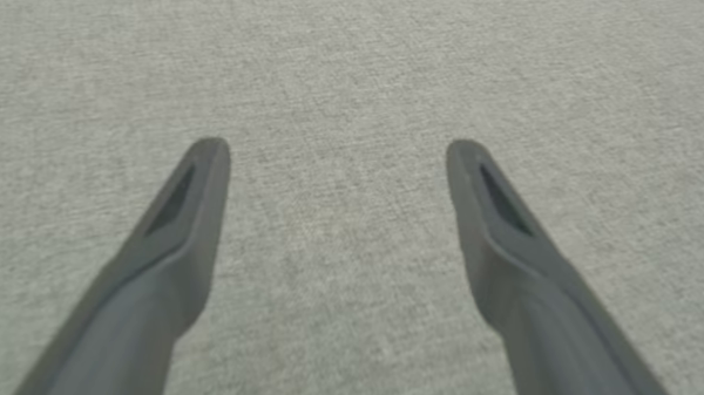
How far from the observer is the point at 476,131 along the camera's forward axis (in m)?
0.18

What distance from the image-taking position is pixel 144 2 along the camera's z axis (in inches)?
8.65

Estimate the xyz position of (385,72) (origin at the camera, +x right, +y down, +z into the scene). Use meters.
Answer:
(0.012, -0.044, 0.199)

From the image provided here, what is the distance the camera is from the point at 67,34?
7.91 inches

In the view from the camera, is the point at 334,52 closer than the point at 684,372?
No

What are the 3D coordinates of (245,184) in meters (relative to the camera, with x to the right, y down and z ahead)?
(-0.029, -0.004, 0.160)

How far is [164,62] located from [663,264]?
166 mm

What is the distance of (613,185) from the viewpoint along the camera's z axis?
6.86 inches

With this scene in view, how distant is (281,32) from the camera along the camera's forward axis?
210 millimetres

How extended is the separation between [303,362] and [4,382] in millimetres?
61

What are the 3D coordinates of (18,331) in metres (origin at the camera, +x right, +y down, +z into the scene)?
(-0.072, 0.029, 0.128)

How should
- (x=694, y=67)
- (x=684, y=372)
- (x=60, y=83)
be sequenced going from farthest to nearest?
(x=694, y=67)
(x=60, y=83)
(x=684, y=372)

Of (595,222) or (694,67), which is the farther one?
(694,67)

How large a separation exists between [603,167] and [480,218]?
11.2cm

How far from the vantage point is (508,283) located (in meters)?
0.08

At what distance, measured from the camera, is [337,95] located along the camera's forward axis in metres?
0.19

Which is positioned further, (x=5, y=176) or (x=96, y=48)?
(x=96, y=48)

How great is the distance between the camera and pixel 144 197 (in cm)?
15.3

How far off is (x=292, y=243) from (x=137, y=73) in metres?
0.09

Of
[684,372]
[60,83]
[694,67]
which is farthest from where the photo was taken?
[694,67]

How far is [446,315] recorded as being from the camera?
0.14 metres

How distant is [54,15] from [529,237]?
0.20 metres

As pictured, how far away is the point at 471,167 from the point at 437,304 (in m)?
0.06
